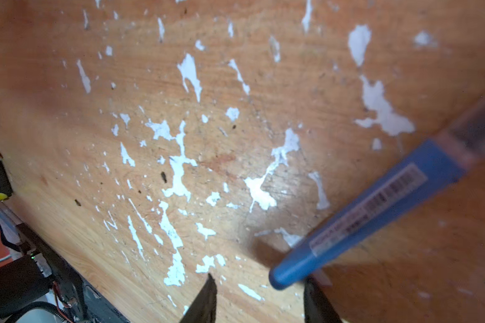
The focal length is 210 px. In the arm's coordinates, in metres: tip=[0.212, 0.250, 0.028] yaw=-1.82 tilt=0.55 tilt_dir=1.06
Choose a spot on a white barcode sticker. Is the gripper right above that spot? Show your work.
White barcode sticker: pixel (410, 179)
Where the gripper would land: (266, 277)
Offset right in the picture ≈ 0.046 m
Offset up in the picture ≈ 0.057 m
Picture right, in the arm's axes = (cos(yaw), sin(yaw)) = (cos(-1.82), sin(-1.82)) = (-0.247, -0.969)
Picture up, in the arm's axes = (-sin(yaw), cos(yaw)) = (0.969, -0.247)
Move = offset right × picture right + offset up × picture up = 0.046 × (-0.247, -0.969) + 0.057 × (0.969, -0.247) = (0.044, -0.059) m
New position = tip + move = (0.212, 0.250) + (0.044, -0.059) = (0.256, 0.191) m
Length of the move = √(0.044² + (-0.059)²) = 0.074 m
Lined up (within 0.02 m)? 0.074 ≥ 0.02, so no
